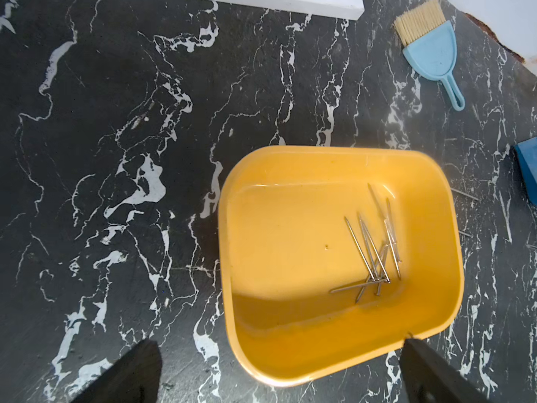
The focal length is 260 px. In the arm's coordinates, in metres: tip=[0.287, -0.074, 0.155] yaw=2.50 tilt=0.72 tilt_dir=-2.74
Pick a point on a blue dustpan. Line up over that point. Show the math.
Blue dustpan: pixel (430, 54)
Spot straight below the gripper: (232, 306)
Gap right in the picture: about 0.294 m
Gap up in the picture: about 0.295 m
Picture right, in the arm's axes = (cos(yaw), sin(yaw)) = (cos(2.50), sin(2.50)) = (-0.801, 0.598)
Picture up, in the arm's axes = (-sin(yaw), cos(yaw)) = (-0.598, -0.801)
Move = gap right * picture right + gap up * picture up = 0.294 * (-0.801, 0.598) + 0.295 * (-0.598, -0.801) = (-0.412, -0.060) m
Target = tip + move = (0.287, -0.074) + (-0.412, -0.060) = (-0.125, -0.134) m
Distance to move = sqrt((-0.412)^2 + (-0.060)^2) = 0.416 m
Lined up before moving (within 0.02 m)? 0.416 >= 0.02, so no
